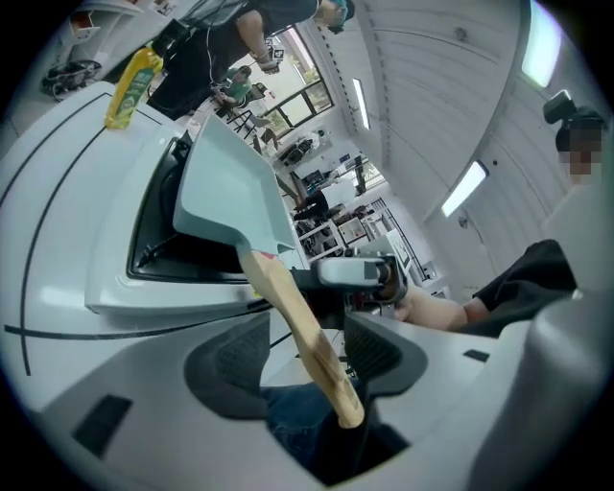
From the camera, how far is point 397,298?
17.5cm

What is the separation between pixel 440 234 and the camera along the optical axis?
260.3 centimetres

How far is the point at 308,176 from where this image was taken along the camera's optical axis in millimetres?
4867

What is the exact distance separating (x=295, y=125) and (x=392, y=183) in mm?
3239

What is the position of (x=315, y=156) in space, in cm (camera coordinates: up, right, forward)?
(288.3, 23.5, 423.4)

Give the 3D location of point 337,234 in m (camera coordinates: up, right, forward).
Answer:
(0.204, 0.526, 2.552)

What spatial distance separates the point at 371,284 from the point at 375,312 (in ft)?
0.184

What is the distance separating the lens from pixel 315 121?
11.163 ft

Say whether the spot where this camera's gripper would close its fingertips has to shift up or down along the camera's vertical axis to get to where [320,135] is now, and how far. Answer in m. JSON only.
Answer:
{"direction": "up", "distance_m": 3.130}

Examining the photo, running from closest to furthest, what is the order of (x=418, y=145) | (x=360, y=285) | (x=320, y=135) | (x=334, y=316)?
(x=360, y=285)
(x=334, y=316)
(x=418, y=145)
(x=320, y=135)

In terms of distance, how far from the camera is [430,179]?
2.093 meters

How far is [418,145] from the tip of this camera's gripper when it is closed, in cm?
320.6

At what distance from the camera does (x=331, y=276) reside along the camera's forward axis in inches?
5.01

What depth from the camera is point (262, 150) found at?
1251 millimetres

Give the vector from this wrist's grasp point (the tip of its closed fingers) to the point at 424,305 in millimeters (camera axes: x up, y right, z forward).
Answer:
(-49, 192, 89)

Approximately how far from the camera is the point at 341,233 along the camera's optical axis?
9.085ft

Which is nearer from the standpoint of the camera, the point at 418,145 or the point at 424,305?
the point at 424,305

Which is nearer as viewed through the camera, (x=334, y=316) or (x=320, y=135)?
(x=334, y=316)

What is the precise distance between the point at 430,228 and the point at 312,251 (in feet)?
9.719

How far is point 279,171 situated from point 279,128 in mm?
3311

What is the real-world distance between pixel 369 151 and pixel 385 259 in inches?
186.62

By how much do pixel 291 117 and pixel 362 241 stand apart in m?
3.895

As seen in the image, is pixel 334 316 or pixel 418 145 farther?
pixel 418 145

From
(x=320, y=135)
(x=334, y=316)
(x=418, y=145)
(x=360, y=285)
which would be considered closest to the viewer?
(x=360, y=285)

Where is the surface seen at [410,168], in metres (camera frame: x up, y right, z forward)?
(1.696, 2.229, 2.545)

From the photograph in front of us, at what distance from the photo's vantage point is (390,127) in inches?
88.78
